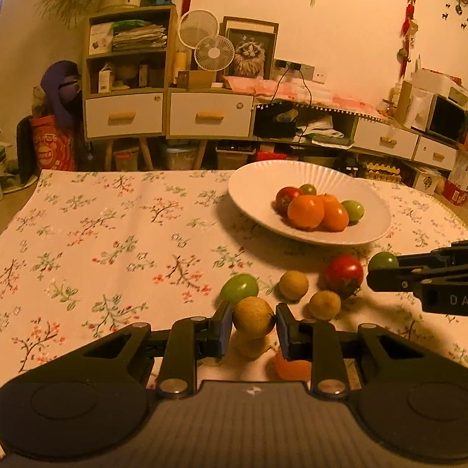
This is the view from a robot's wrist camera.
- the yellow fruit @ (294,283) span across: 2.7 cm
- the smooth orange tomato @ (306,213) width across: 4.2 cm
- point-to-point distance the white plate @ (254,185)–the yellow fruit @ (294,283): 17.3 cm
- 3D dist the red tomato @ (344,273) to the smooth orange tomato @ (306,213): 8.8 cm
